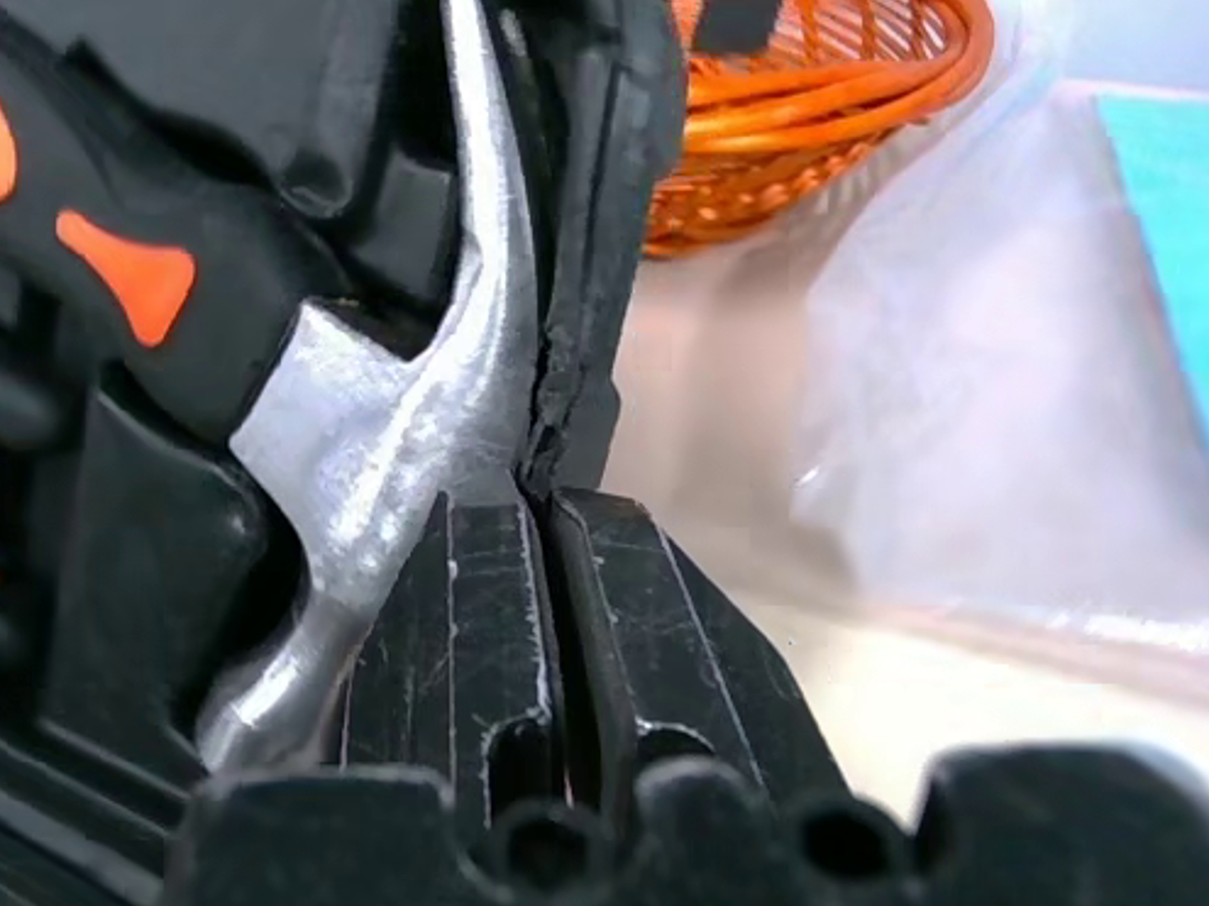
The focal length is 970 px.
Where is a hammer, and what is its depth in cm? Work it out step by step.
Location: (355, 428)
Edges: (286, 347), (515, 451)
Size in pixels = sqrt((515 - 286)**2 + (451 - 347)**2) = 252 px
Actual size ~ 3.2 cm
Depth = focal length * actual size / size in pixels = 970 * 3.2 / 252 = 12.3 cm
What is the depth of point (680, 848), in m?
0.057
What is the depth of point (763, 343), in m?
0.282
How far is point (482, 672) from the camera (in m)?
0.071
